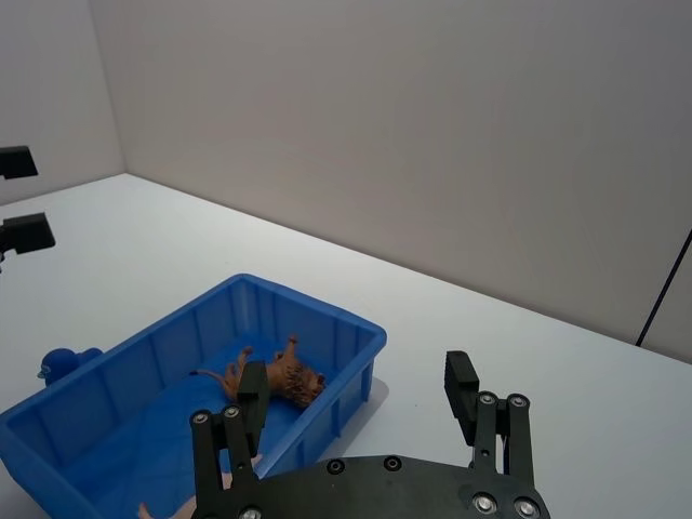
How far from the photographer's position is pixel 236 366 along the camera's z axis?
0.413 meters

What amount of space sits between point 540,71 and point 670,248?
0.721 feet

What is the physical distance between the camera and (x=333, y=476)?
0.102 m

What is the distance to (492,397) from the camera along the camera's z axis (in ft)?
0.476

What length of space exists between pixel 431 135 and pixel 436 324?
226 mm

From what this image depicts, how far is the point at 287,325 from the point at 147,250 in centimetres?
31.3

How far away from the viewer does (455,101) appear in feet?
1.578

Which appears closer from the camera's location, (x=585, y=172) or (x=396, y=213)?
(x=585, y=172)

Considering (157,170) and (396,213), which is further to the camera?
(157,170)

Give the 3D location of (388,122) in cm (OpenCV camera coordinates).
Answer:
(5.7, -17.4, 53.8)

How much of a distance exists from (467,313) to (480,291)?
5.8 cm

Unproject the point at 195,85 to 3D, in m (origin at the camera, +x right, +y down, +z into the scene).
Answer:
(-0.247, -0.289, 0.703)

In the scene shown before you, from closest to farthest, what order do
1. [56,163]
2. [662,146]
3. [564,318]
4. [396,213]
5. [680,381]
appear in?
[662,146]
[680,381]
[564,318]
[396,213]
[56,163]

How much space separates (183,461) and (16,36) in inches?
29.96

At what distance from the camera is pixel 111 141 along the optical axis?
2.881 ft

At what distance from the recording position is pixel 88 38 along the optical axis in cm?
77.8

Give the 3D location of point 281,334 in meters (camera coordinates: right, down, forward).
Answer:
(-0.064, 0.077, 0.441)

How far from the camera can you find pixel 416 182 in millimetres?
549

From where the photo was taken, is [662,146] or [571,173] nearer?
[662,146]

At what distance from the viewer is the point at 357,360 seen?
0.338 meters

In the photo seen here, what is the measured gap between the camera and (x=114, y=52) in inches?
30.87

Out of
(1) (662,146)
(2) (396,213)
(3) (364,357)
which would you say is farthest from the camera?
(2) (396,213)

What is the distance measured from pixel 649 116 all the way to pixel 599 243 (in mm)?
134
